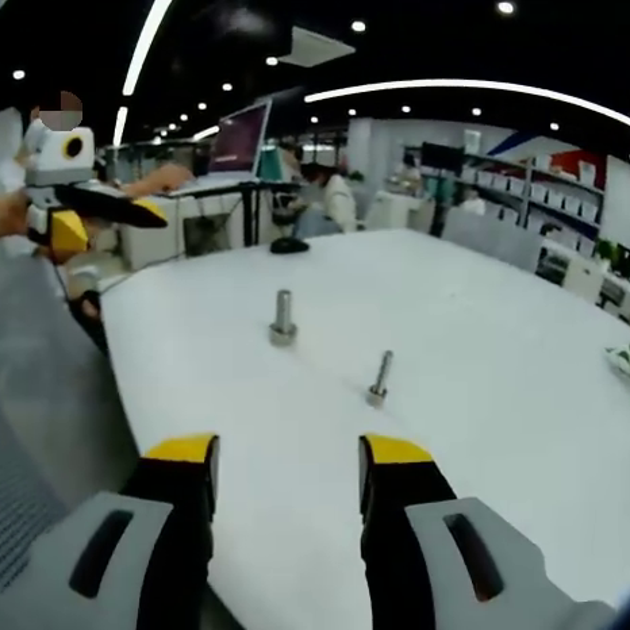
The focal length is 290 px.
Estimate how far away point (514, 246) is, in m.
0.82
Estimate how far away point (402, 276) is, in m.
0.60
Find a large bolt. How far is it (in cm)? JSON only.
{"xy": [283, 331], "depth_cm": 35.7}
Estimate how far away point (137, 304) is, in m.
0.45
